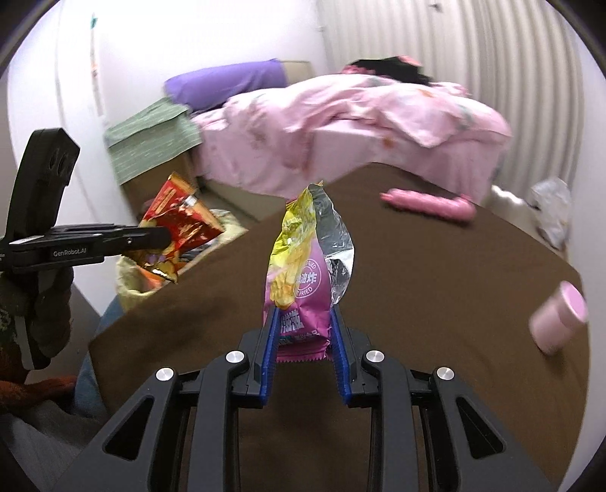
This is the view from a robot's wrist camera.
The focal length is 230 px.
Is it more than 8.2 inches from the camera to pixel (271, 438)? no
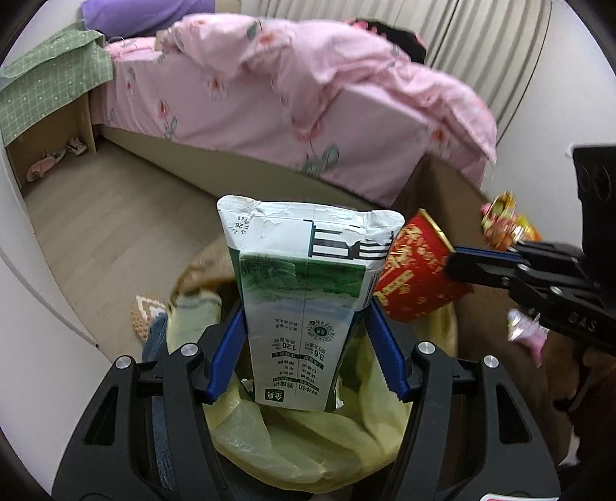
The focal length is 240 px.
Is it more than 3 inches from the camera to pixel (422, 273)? yes
